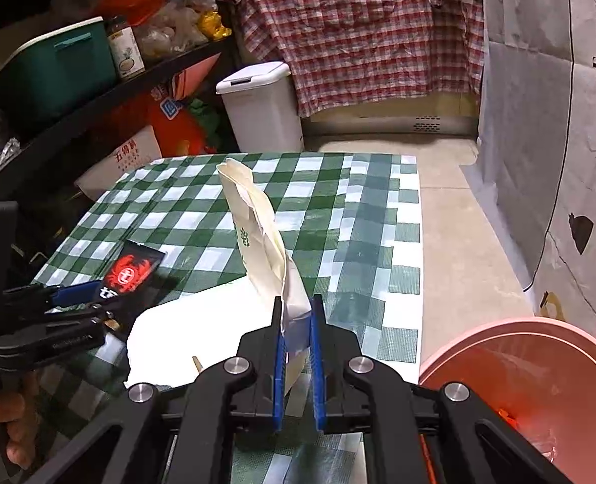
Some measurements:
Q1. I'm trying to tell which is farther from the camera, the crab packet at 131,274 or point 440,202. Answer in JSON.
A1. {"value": "point 440,202"}

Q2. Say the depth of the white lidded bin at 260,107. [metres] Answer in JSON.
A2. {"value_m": 0.820}

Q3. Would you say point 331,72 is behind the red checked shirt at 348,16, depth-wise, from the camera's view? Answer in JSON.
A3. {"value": true}

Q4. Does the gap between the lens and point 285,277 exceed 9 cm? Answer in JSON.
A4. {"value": true}

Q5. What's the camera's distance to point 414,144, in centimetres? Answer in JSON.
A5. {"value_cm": 102.2}

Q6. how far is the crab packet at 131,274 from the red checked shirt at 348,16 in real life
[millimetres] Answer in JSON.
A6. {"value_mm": 928}

